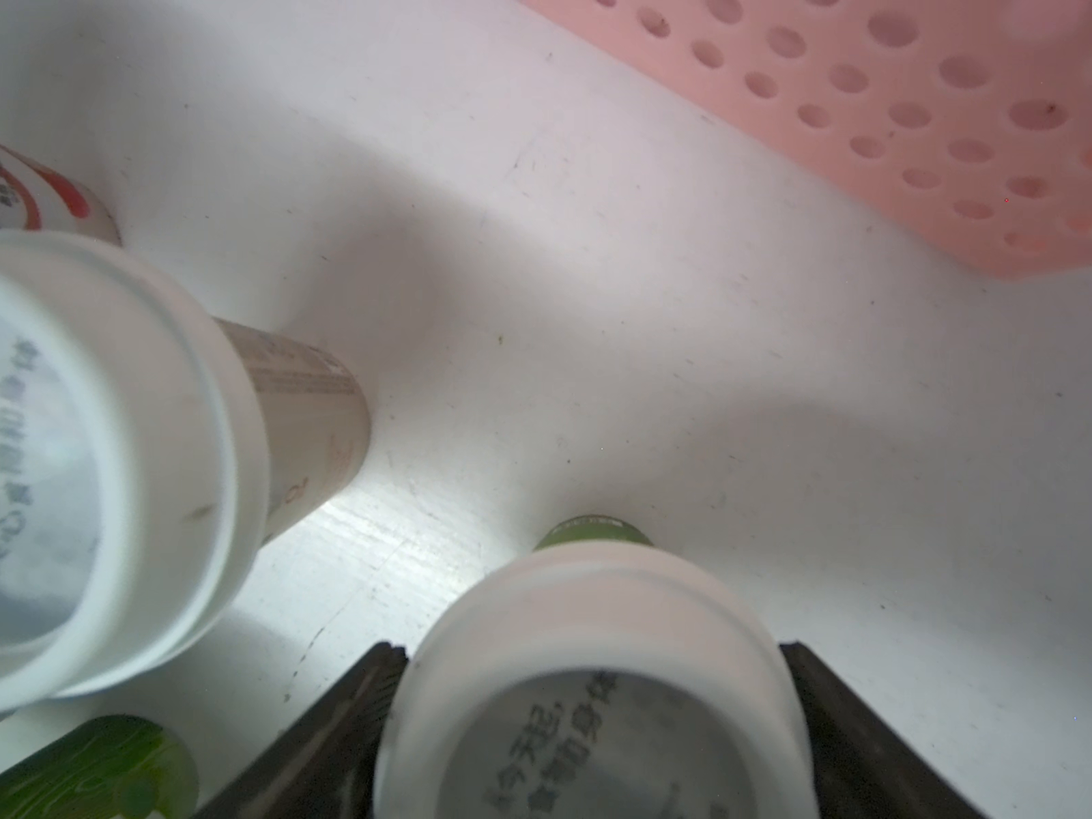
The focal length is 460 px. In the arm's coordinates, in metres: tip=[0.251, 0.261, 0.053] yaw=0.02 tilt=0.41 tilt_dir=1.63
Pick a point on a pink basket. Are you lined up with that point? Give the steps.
Pink basket: at (1028, 126)
Going straight down, the gripper lands at: (583, 574)
Offset right in the picture ≈ 0.075 m
Offset up in the picture ≈ 0.097 m
Picture right, in the arm's axes = (cos(yaw), sin(yaw)) = (cos(0.02), sin(0.02)) = (1.000, 0.020)
Picture up, in the arm's axes = (-sin(yaw), cos(yaw)) = (-0.020, 1.000)
Move = offset right × picture right + offset up × picture up = 0.075 × (1.000, 0.020) + 0.097 × (-0.020, 1.000) = (0.073, 0.099) m
New position = tip + move = (0.251, 0.261) + (0.073, 0.099) = (0.324, 0.360) m
Length of the move = √(0.073² + 0.099²) = 0.123 m
Lined up (within 0.02 m)? 0.123 ≥ 0.02, so no
